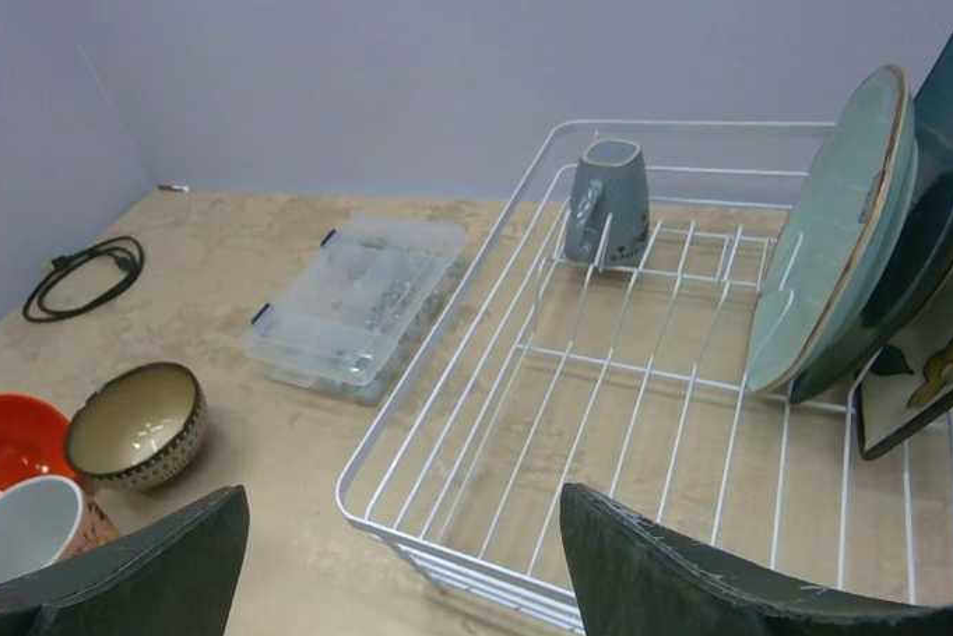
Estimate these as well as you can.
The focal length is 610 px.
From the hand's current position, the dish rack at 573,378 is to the right.
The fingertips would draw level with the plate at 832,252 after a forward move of 8 in.
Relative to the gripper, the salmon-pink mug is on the left.
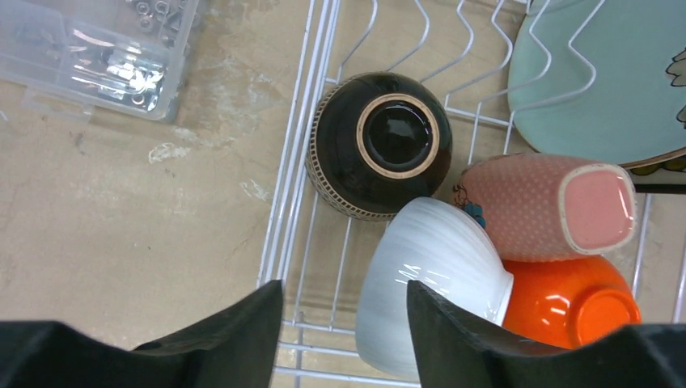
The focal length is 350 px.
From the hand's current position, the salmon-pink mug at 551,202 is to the right.
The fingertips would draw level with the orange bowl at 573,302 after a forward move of 2 in.
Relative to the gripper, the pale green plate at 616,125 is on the right.
